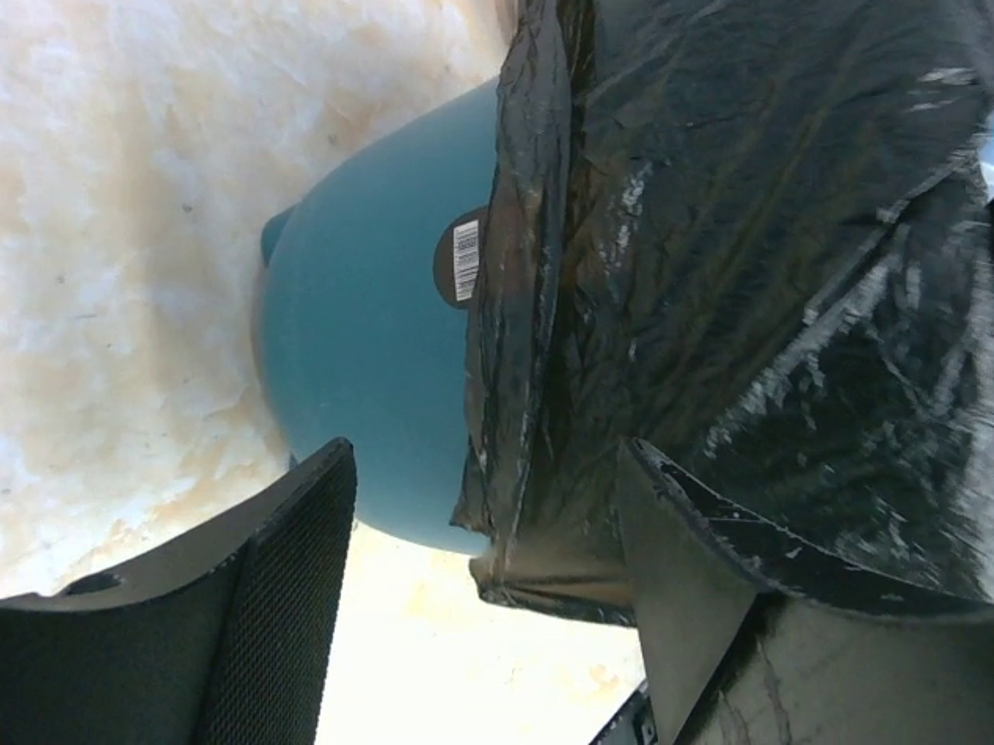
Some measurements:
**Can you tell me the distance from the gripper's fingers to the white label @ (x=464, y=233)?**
~0.082 m.

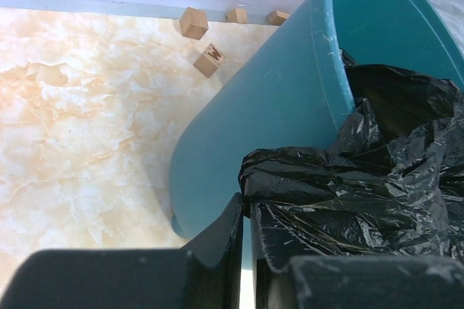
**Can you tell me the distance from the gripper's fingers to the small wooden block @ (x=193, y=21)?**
~0.360 m.

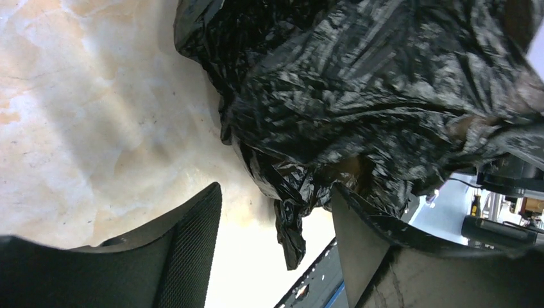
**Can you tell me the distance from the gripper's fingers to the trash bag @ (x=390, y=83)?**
~0.078 m.

